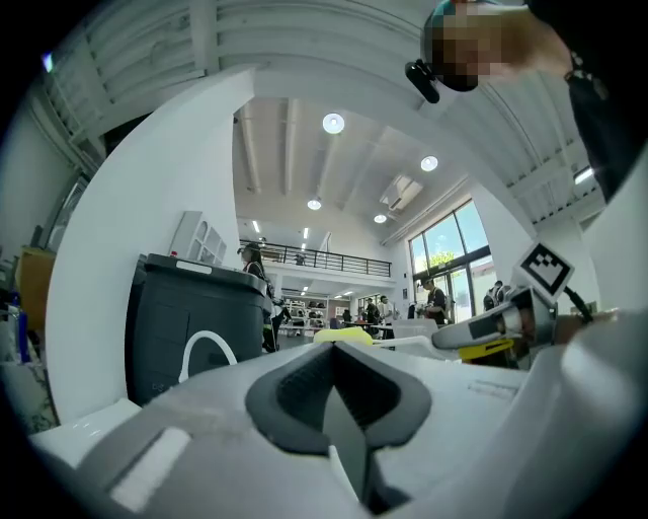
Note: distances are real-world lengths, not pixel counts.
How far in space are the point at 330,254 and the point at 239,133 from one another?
5357 mm

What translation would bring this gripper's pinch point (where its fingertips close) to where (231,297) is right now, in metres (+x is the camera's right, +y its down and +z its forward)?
(-0.363, 0.064, 0.386)

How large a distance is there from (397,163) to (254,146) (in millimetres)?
4650

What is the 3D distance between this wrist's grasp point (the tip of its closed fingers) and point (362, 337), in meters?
0.113

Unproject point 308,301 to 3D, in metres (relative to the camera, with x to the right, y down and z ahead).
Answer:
(-0.821, 1.441, 5.932)

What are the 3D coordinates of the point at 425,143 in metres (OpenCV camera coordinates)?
(2.596, -3.280, 3.053)

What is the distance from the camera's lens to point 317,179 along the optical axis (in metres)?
5.269

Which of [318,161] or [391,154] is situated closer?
[391,154]

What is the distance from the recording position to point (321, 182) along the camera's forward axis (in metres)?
5.159

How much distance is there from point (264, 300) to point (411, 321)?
118.0 cm

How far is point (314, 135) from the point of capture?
3.707m

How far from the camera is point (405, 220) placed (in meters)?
5.403

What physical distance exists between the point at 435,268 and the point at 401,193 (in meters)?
2.781

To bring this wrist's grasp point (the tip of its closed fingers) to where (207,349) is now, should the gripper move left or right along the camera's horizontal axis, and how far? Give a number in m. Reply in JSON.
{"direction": "left", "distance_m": 0.420}

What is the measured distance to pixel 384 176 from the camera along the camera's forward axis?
15.014 feet

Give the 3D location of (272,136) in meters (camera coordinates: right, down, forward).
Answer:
(-1.739, -3.998, 3.754)

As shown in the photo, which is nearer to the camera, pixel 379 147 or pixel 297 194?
pixel 379 147

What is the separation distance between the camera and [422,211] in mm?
4601

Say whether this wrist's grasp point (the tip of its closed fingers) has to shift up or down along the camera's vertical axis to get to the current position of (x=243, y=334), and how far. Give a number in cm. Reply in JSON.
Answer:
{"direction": "down", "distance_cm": 19.8}

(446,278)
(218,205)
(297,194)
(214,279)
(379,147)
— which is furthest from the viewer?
(297,194)

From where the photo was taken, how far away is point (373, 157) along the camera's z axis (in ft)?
13.181

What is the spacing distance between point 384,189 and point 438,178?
189.8cm

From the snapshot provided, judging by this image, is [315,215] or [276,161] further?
[315,215]

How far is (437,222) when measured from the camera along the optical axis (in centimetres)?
468.4

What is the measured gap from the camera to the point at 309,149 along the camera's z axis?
4169 millimetres

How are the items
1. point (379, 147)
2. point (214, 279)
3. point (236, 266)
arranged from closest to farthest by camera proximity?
point (214, 279), point (236, 266), point (379, 147)

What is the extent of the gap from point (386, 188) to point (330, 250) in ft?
10.488
